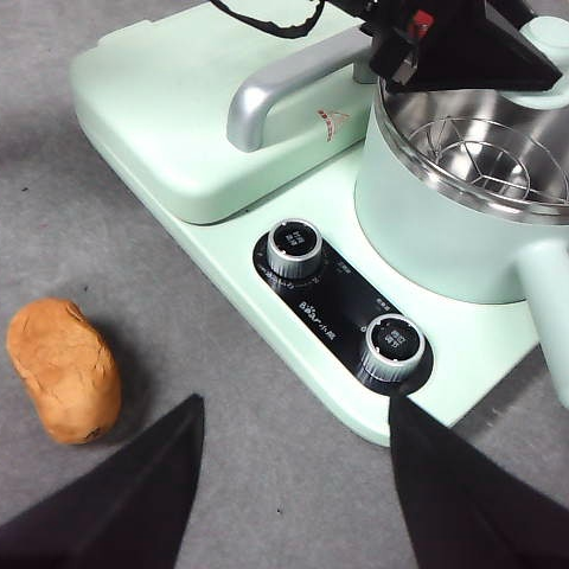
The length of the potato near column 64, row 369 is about 9.0 cm.
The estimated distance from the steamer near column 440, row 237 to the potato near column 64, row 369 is 22.2 cm.
